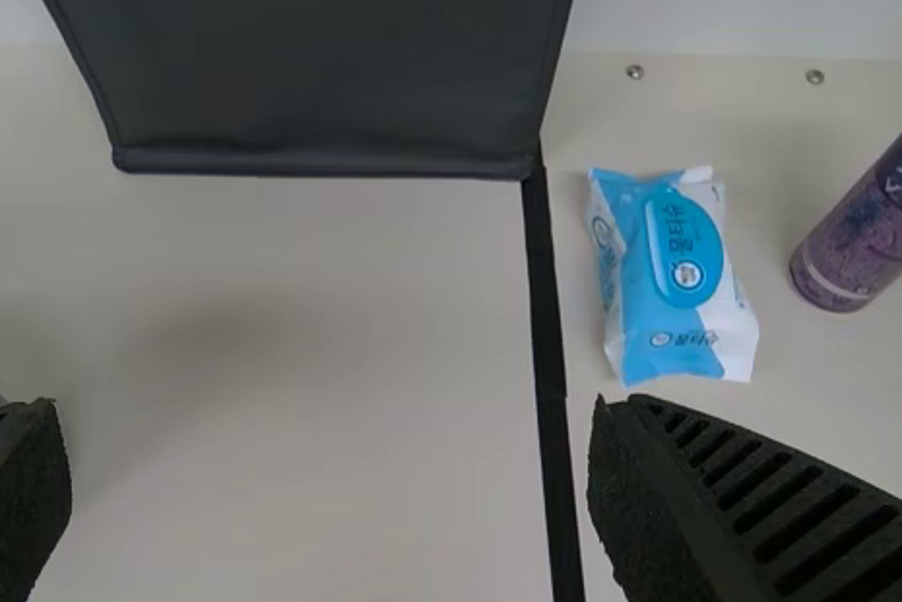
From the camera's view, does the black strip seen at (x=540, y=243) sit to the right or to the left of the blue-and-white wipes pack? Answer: Left
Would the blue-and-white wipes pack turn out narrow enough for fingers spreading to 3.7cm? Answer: No
